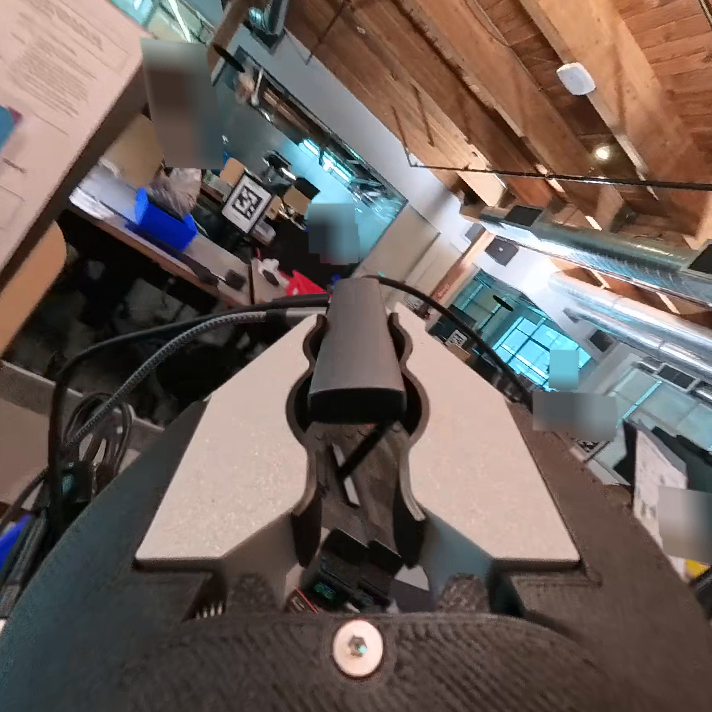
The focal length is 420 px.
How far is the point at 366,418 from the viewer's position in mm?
93

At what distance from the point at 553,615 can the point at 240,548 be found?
0.045 meters

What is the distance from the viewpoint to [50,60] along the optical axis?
0.401m

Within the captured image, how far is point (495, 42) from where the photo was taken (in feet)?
12.622

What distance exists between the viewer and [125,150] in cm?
140.8

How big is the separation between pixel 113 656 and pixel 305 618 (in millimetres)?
24

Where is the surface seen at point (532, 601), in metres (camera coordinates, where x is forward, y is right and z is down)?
(0.058, 0.024, 0.034)

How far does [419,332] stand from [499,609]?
7.2 cm

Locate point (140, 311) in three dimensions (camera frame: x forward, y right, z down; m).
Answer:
(2.647, -1.360, -0.283)

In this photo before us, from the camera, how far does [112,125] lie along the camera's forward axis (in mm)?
428

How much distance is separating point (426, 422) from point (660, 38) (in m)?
4.001

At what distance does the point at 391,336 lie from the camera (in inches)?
4.92

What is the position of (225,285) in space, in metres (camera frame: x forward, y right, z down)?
(1.727, -0.537, -0.292)

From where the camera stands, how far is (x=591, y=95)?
3097mm

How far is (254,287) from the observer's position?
5.907ft

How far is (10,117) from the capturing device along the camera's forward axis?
0.379 metres
